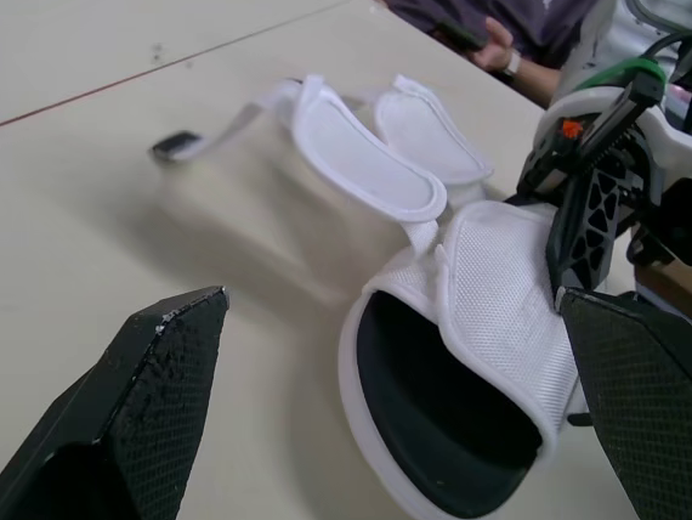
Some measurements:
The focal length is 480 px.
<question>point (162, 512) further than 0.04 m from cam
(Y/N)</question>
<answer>Y</answer>
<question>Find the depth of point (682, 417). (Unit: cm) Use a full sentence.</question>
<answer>Along the camera's viewing axis, point (682, 417) is 6.3 cm out.</answer>
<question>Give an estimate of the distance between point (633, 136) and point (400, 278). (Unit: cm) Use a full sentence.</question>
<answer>A straight line from point (633, 136) to point (400, 278) would be 13.8 cm long.</answer>
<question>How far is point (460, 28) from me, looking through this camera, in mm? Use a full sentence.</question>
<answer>In this image, the depth of point (460, 28) is roughly 959 mm.</answer>
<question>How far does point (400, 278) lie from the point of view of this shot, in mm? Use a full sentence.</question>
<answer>The camera sees point (400, 278) at a depth of 193 mm.</answer>
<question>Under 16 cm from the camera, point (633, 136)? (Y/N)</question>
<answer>N</answer>
